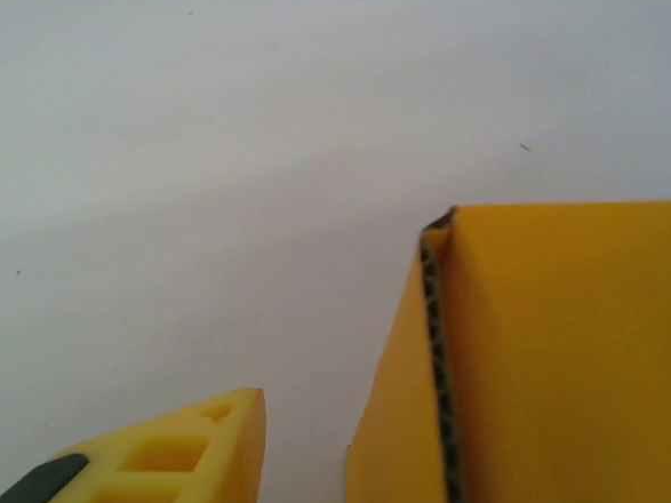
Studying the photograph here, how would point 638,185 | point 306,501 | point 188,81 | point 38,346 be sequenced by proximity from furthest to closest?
point 188,81 → point 638,185 → point 38,346 → point 306,501

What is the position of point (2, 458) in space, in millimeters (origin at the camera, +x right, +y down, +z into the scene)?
(-93, 58, 123)

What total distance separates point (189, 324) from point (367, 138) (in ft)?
0.399

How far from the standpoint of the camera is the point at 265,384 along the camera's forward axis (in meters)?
0.141

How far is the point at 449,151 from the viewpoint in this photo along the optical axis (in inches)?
8.48

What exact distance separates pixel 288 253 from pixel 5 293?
0.101 meters

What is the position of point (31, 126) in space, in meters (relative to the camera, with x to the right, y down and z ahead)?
(-0.145, -0.060, 0.207)

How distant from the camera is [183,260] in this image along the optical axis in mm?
167

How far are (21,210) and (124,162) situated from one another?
0.147ft

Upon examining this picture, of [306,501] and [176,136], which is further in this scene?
[176,136]

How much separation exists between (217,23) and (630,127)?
0.246 meters

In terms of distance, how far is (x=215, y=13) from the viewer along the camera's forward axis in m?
0.284

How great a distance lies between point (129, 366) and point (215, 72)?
16.9 cm

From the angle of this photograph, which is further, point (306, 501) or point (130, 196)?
point (130, 196)

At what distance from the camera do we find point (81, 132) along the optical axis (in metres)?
0.207

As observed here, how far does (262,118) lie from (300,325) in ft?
0.380

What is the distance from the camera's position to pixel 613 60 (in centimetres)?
27.8

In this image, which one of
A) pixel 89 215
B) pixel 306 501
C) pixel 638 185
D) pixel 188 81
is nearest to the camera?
pixel 306 501

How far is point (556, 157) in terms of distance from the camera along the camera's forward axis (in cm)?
21.8

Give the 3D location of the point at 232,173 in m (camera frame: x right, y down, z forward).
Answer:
(-0.046, -0.035, 0.197)

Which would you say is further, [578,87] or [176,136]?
[578,87]

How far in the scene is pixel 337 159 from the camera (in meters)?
0.206

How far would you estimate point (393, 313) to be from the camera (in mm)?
160
